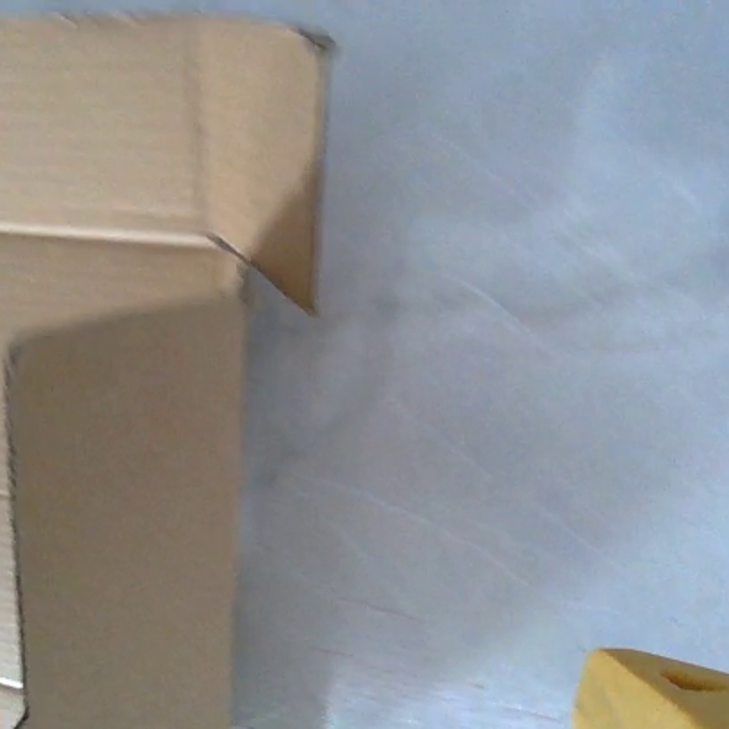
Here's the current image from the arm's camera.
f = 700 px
Prompt: If the gripper were to line up with the paper box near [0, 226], would it shift left or right?
Options: left | right
Response: left

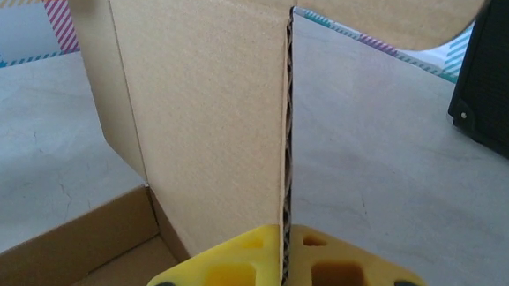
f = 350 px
Prompt: If the gripper were to line up with the black case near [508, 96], would it shift left or right?
Options: right | left
Response: right

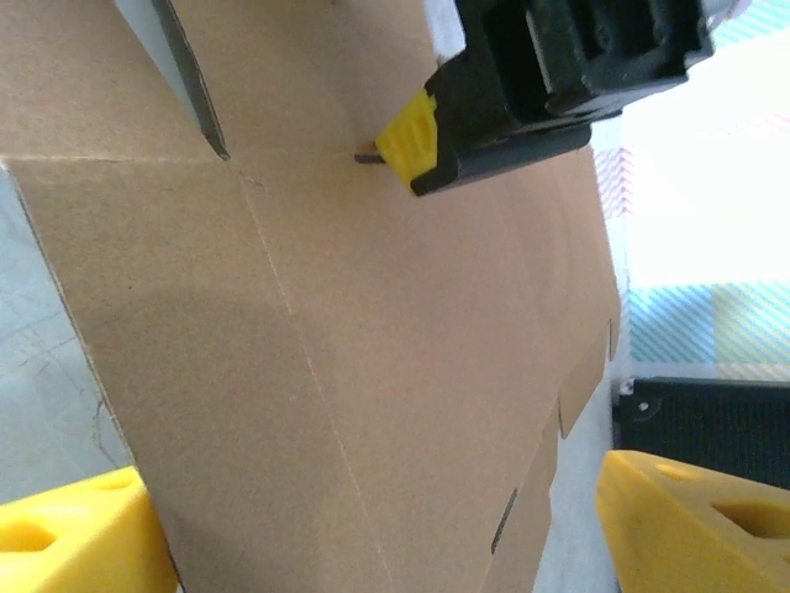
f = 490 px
Prompt: If the gripper were to line up with the cardboard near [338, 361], would it shift left or right?
Options: right | left
Response: left

